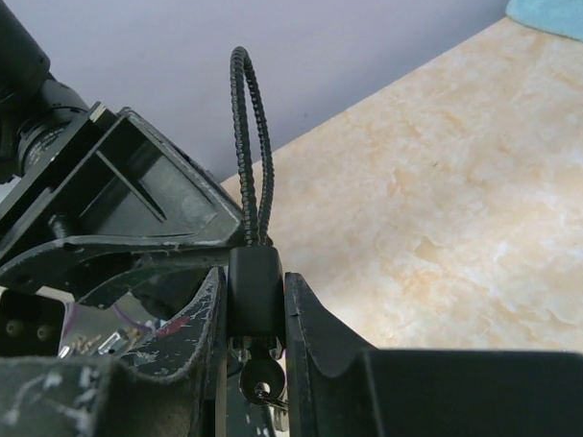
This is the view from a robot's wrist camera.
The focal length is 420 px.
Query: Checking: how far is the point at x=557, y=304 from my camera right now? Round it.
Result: About 41cm.
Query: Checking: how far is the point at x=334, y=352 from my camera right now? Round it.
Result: About 8cm.
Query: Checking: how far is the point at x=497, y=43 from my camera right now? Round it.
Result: About 66cm.
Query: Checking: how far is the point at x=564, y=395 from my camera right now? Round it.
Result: About 3cm.
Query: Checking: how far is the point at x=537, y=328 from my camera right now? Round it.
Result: About 40cm.
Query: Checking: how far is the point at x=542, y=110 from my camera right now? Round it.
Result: About 55cm.
